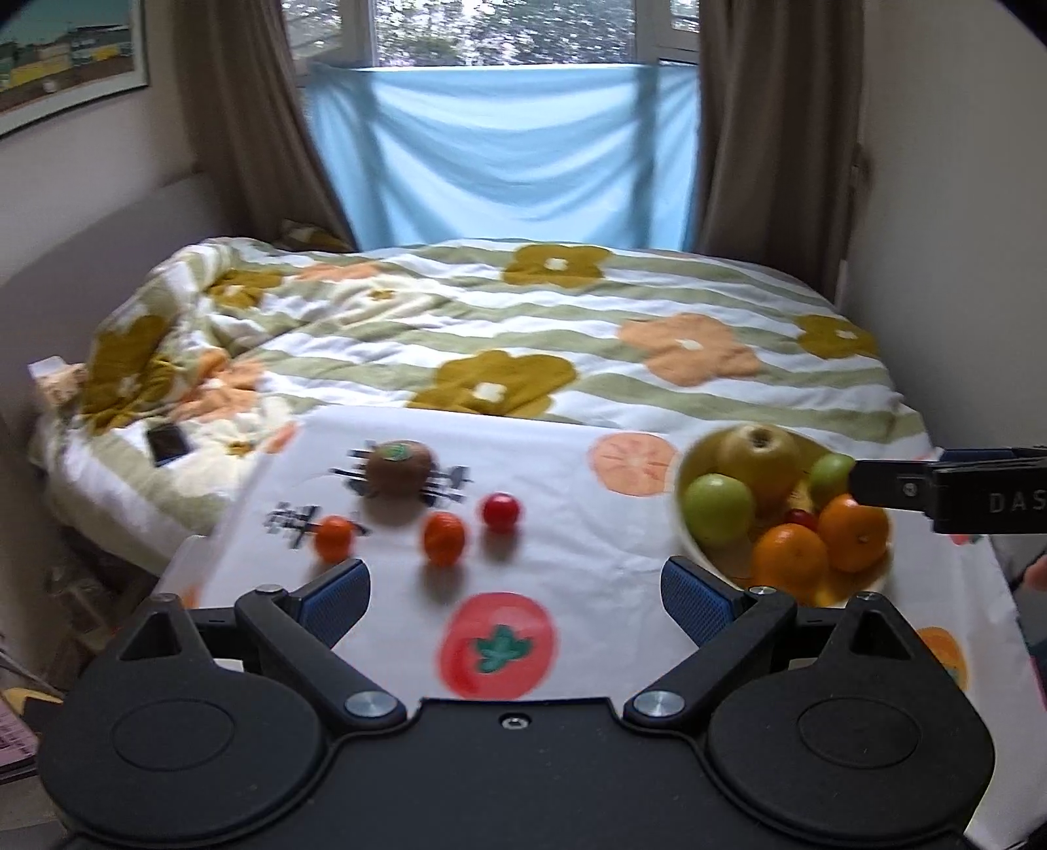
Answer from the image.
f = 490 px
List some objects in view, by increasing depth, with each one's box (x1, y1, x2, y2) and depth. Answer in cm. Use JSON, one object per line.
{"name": "orange fruit", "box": [750, 524, 829, 604], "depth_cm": 28.7}
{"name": "orange fruit", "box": [818, 494, 890, 573], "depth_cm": 29.0}
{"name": "red cherry tomato", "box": [438, 592, 557, 700], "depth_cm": 30.8}
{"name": "green apple", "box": [683, 473, 756, 547], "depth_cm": 32.2}
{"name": "fruit bowl", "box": [669, 429, 892, 607], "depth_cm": 32.8}
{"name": "green apple", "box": [716, 423, 803, 511], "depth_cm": 34.2}
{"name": "orange fruit", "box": [423, 511, 467, 568], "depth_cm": 34.3}
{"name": "green apple", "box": [808, 453, 855, 511], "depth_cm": 34.3}
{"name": "orange cherry tomato", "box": [313, 515, 355, 565], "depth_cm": 34.6}
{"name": "red cherry tomato", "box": [480, 492, 522, 534], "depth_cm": 36.9}
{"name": "orange fruit", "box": [589, 433, 676, 497], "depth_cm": 42.9}
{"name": "black smartphone", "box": [147, 422, 192, 467], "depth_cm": 77.5}
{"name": "brown curtain", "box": [696, 0, 863, 299], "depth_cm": 91.4}
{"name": "floral striped duvet", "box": [40, 239, 930, 573], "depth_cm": 92.1}
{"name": "light blue cloth", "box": [306, 64, 699, 250], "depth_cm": 137.0}

